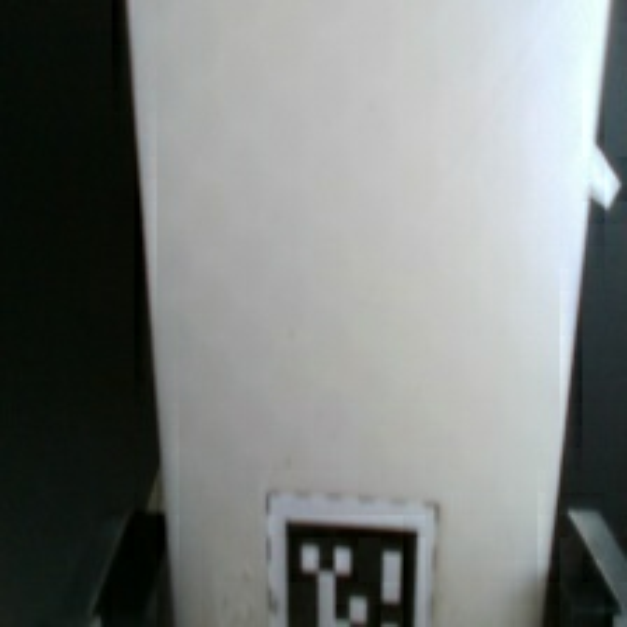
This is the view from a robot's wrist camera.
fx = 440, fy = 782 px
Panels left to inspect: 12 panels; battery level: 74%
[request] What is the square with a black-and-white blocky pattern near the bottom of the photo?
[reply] It is a printed fiducial marker, similar to an AprilTag or ArUco tag.
[request] Say which is nearer to the lens: the spot at 337,281 or point 90,524.
[reply] the spot at 337,281
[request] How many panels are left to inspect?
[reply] There are 12 panels left to inspect.
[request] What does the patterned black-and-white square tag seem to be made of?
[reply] It seems to be made of printed paper or a sticker.
[request] Tell which is farther away: point 286,132 or point 152,418.
[reply] point 152,418
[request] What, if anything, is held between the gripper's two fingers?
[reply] Nothing clearly visible
[request] Where along the depth axis is point 37,412, counting from the camera?
[reply] 24.9 cm
